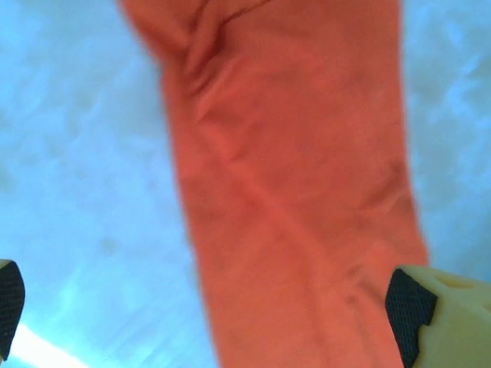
Question: Gripper pointing at the orange cloth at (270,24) with under 3.1 cm of offset from its axis? Yes or no?
Answer: no

Question: Determine the axial distance between the fingertips and the orange cloth. Measure in cm. Just the number.
Answer: 15.7

